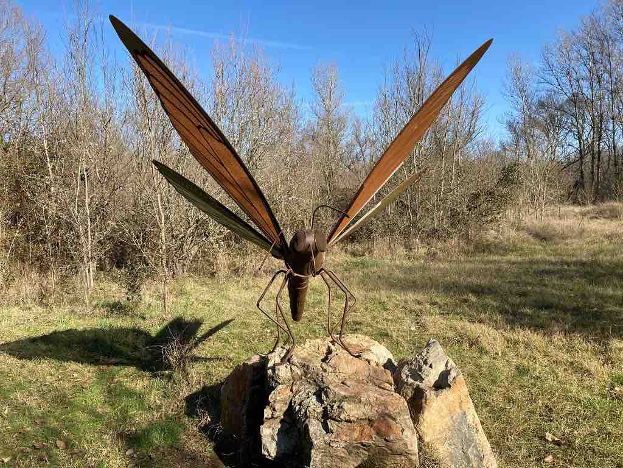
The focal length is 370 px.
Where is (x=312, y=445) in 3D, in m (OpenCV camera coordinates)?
(0.01, 1.23, 2.15)

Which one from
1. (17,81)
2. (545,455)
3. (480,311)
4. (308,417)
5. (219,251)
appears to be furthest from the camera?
(219,251)

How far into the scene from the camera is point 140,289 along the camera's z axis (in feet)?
22.3

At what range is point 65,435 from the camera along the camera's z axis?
306cm

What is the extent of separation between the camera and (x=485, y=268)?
879 cm

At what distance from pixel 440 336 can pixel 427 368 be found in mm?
2515

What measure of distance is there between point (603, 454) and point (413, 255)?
8.19 meters

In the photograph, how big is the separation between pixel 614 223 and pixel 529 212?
302cm

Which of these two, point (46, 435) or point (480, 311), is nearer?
point (46, 435)

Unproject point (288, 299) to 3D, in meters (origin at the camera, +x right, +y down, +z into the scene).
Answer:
(-0.45, 1.26, 7.13)

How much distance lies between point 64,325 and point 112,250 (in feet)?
16.1

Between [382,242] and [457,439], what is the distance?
32.6 ft

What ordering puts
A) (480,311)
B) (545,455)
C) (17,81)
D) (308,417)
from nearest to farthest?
1. (308,417)
2. (545,455)
3. (480,311)
4. (17,81)

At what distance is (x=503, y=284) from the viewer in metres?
7.38

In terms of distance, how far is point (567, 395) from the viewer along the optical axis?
358 centimetres

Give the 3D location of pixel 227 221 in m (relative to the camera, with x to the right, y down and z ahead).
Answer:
(-0.58, -0.09, 2.55)

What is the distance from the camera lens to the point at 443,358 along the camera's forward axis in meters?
2.93

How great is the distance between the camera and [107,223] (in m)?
7.98

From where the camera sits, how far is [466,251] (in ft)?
36.2

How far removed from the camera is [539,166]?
14961mm

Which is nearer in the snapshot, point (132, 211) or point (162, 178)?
point (162, 178)

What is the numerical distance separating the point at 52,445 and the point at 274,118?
878 centimetres

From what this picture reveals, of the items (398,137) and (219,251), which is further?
(219,251)
